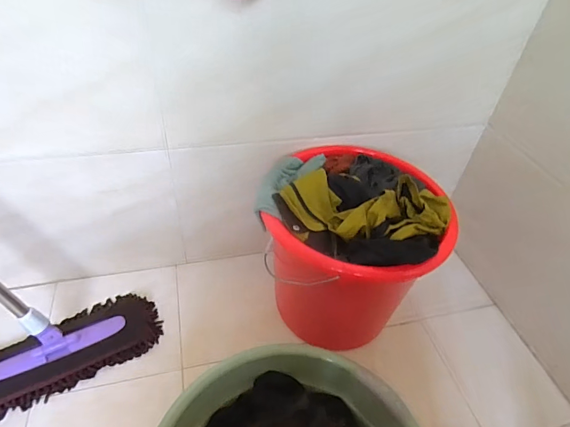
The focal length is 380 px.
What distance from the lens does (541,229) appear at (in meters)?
0.94

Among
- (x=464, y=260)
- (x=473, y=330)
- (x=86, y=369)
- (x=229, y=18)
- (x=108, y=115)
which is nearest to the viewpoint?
(x=229, y=18)

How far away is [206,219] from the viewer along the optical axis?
0.99 meters

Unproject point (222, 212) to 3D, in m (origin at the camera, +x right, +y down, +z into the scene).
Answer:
(-0.162, -0.002, 0.988)

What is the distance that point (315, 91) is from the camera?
2.583 ft

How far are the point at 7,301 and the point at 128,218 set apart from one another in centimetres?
29.9

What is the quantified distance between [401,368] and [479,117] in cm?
66.6

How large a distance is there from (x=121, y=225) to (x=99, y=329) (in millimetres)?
249

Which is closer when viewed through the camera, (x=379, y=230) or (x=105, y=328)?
(x=379, y=230)

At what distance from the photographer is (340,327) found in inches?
33.82

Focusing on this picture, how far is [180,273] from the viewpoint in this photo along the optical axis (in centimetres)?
104.1

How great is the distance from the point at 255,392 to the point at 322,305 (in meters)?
0.24

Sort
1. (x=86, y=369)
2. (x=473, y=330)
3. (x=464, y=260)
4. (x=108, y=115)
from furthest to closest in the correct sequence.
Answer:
(x=464, y=260)
(x=473, y=330)
(x=86, y=369)
(x=108, y=115)

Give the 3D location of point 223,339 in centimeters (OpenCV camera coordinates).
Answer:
(-14.8, 30.6, 91.7)

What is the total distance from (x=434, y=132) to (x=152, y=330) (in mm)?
850

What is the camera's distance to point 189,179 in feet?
2.93

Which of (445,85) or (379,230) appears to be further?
(445,85)

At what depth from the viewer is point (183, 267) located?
1057 mm

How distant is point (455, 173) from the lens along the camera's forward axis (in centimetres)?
105.8

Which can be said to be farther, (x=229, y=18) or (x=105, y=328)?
(x=105, y=328)

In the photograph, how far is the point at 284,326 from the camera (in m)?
0.94

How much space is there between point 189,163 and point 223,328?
413mm

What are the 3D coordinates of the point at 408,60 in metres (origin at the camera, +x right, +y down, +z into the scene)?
(0.273, -0.339, 0.836)
